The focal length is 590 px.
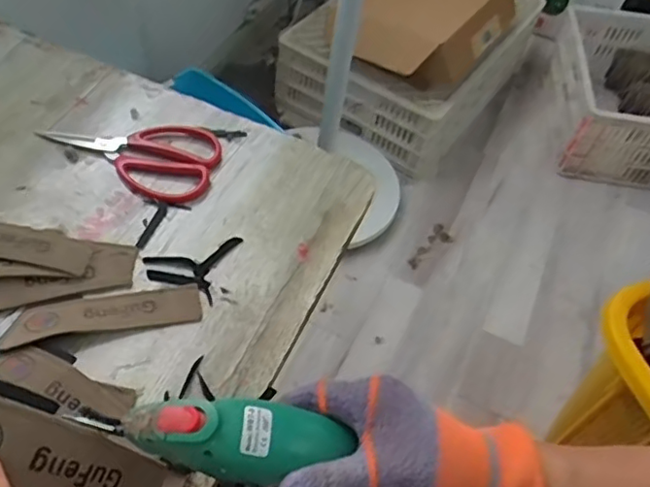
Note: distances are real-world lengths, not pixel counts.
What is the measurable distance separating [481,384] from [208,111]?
71.3 centimetres

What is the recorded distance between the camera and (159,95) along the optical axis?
26.15 inches

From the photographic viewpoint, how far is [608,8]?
5.135 feet

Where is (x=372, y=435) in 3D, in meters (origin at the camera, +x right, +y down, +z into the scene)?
(0.026, 0.104, 0.324)

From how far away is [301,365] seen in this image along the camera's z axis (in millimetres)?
1088

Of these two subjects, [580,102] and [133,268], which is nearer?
[133,268]

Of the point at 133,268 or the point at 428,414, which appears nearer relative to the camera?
the point at 428,414

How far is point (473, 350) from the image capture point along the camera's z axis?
1.111 meters

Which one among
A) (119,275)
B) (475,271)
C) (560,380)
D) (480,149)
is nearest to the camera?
(119,275)

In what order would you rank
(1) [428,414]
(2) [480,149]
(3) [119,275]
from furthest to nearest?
(2) [480,149] > (3) [119,275] > (1) [428,414]

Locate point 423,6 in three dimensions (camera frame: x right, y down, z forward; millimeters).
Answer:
(204, -497, 1259)

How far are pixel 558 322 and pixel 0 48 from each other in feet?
3.458

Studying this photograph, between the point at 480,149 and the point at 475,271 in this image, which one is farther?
the point at 480,149

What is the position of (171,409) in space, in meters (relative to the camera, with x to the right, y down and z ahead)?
(-0.081, 0.088, 0.307)

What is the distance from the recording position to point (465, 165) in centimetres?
133.8

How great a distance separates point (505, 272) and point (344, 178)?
726 millimetres

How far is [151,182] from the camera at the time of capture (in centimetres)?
58.1

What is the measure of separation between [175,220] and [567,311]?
35.32 inches

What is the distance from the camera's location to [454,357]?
3.622ft

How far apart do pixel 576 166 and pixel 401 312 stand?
0.552 meters

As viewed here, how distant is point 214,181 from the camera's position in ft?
1.937

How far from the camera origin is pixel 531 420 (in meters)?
1.055

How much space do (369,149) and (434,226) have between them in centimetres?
22.5
